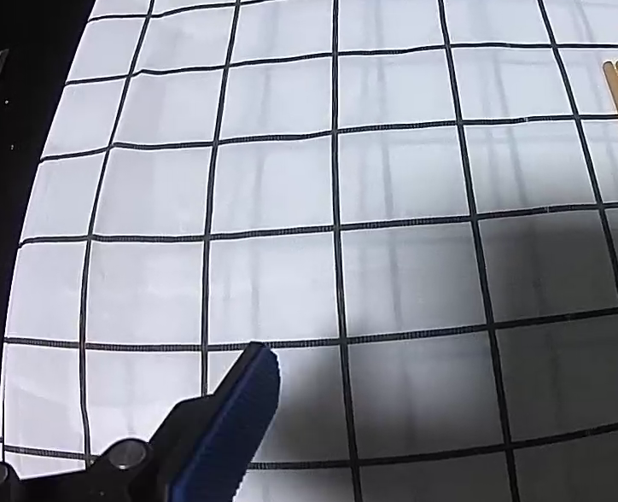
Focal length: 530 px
i need the depth for the surface at x=145, y=338
Tell me briefly. I'd say 0.178m.
I need the actual distance from the surface at x=308, y=236 to the surface at x=57, y=260, not the on-screen one. Tell me briefly. 0.101m or so.
Give the depth of the surface at x=468, y=43 relative to the camera. Tell me briefly. It's about 0.201m away.
Now determine: the surface at x=217, y=435 or the surface at x=308, y=236, which is farther from the camera? Tell me briefly. The surface at x=308, y=236 lies farther out.
